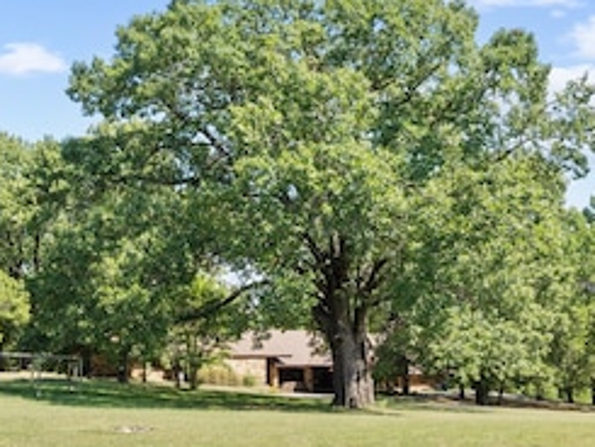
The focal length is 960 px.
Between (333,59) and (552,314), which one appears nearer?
(333,59)

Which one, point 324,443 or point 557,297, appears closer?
point 324,443

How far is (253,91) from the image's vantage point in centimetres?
2772

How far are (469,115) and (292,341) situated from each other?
3987cm

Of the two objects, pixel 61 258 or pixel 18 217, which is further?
pixel 18 217

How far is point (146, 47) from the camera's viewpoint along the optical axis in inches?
1101

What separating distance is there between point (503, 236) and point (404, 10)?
7677mm

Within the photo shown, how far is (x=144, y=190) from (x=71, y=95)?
3.93 meters

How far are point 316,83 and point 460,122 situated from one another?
5357mm

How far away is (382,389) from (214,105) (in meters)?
30.9

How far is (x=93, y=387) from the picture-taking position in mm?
37085

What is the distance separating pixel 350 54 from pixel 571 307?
71.8ft

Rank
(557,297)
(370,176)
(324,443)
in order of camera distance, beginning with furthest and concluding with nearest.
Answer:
1. (557,297)
2. (370,176)
3. (324,443)

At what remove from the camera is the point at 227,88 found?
28554mm

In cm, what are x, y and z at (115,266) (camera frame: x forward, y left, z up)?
(2857, 553, -128)

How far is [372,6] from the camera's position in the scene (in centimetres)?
2921

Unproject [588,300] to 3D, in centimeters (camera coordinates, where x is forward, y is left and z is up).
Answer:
(4843, -1419, -376)

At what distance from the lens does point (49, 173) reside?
1202 inches

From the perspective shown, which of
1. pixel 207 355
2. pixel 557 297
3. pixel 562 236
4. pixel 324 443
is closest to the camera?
pixel 324 443

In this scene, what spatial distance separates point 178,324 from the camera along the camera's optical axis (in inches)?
1233

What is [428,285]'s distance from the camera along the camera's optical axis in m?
26.9

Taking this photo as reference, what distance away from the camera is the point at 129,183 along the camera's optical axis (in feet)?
98.7

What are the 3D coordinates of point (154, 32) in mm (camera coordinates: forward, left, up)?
(29224, 4431, 5874)
